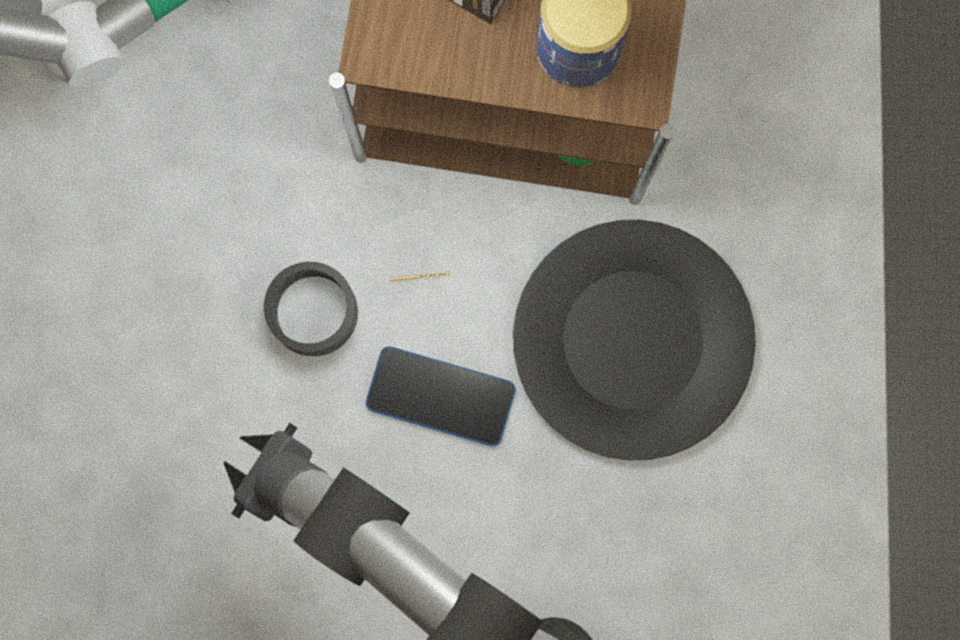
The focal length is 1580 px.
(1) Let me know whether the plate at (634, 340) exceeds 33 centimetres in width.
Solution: No.
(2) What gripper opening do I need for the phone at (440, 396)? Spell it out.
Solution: Seven centimetres.
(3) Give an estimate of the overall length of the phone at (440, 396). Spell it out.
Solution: Fifteen centimetres.
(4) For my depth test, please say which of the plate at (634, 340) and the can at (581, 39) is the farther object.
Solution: The plate.
